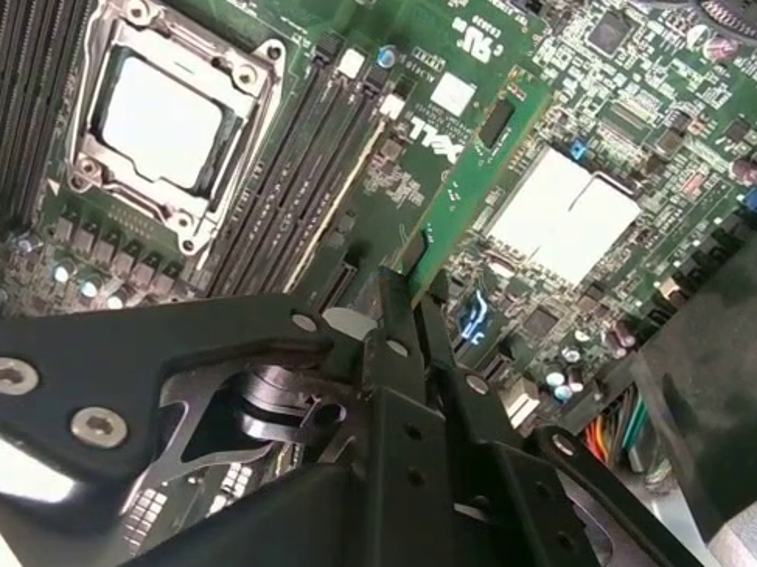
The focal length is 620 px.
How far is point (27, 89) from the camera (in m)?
0.25
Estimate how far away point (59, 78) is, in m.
0.25
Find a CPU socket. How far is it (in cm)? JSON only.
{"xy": [177, 104], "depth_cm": 24.4}
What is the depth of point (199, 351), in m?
0.10
